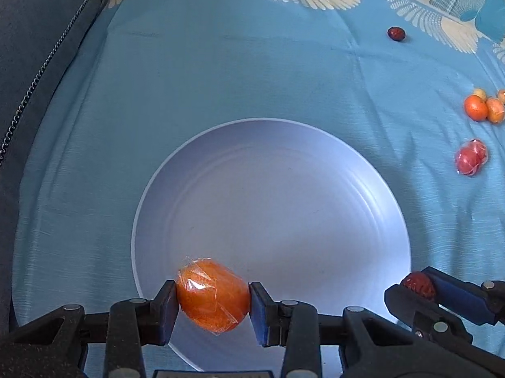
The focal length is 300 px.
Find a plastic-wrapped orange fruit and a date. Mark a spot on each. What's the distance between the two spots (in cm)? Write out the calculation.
Plastic-wrapped orange fruit: at (213, 299), depth ~ 13.1 cm
Date: at (419, 284), depth ~ 13.5 cm
Offset in the image plane ~ 11.2 cm
Depth offset = 13.5 - 13.1 = 0.4 cm
Total distance = sqrt(offset in the image plane**2 + depth offset**2) = sqrt(11.2**2 + 0.4**2) = 11.2 cm
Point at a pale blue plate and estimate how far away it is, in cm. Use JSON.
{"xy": [284, 196], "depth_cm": 22.3}
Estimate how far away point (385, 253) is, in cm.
20.2
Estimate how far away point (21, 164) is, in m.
0.217
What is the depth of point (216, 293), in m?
0.132
